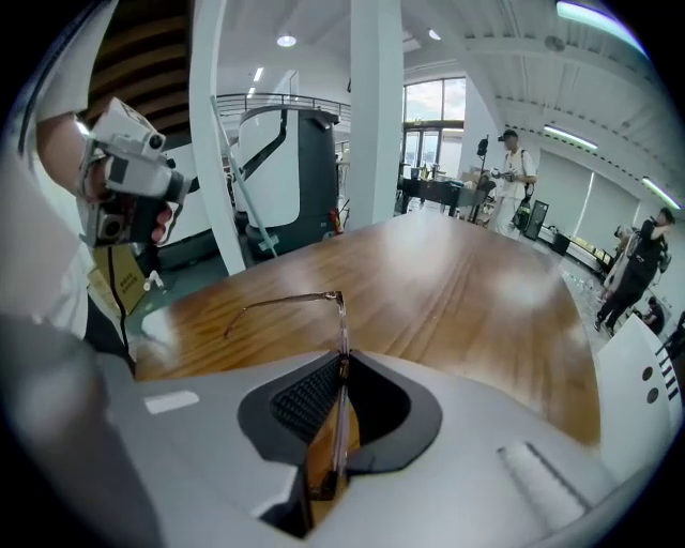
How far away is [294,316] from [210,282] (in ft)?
3.845

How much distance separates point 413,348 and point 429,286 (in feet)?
0.412

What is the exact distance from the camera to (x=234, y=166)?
0.587 metres

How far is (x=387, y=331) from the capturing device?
7.26 inches

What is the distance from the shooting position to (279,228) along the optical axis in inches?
43.13

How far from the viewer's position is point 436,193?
1.063m

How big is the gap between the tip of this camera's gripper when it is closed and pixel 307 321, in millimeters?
99

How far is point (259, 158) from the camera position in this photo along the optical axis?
830mm

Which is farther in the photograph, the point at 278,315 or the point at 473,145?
the point at 473,145

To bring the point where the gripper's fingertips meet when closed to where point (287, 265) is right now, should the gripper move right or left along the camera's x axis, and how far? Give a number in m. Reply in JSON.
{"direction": "left", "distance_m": 0.104}

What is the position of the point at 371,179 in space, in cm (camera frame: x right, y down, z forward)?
(15.6, -52.8, 85.2)

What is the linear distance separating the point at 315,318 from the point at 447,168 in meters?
6.374

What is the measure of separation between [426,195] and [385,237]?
1030 mm

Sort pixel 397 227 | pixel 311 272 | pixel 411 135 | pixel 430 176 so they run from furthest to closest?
pixel 411 135 > pixel 430 176 > pixel 397 227 > pixel 311 272

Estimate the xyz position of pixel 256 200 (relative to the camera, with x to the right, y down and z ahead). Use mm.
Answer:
(-595, -473, 959)

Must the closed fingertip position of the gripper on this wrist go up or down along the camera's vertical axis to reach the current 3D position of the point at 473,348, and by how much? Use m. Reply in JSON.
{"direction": "down", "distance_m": 0.041}

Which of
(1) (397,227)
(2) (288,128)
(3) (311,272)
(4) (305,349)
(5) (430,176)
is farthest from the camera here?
(5) (430,176)

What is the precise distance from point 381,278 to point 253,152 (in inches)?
44.48

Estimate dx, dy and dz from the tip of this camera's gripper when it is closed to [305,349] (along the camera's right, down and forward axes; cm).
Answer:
(-3.6, 3.3, 5.7)

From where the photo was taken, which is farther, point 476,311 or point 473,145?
point 473,145

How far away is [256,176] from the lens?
34.53 inches

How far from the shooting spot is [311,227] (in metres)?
1.199

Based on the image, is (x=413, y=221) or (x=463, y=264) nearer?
(x=463, y=264)

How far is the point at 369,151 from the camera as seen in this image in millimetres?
781

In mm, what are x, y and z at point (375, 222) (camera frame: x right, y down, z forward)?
(194, -311, 997)

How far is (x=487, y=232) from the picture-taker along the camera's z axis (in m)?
0.498

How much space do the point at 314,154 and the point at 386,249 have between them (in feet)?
3.338
